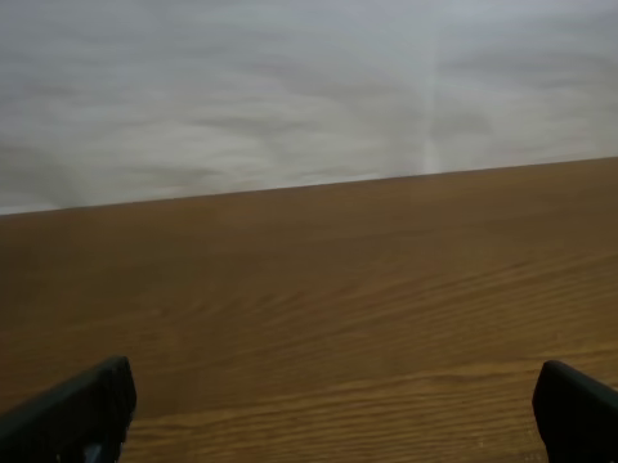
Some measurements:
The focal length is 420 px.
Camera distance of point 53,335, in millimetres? 384 mm
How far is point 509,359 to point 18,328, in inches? 17.0 in
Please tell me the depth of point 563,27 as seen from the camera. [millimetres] 576 mm
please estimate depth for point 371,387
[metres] 0.308 m
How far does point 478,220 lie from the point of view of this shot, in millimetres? 523 mm
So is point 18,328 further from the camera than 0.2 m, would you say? yes
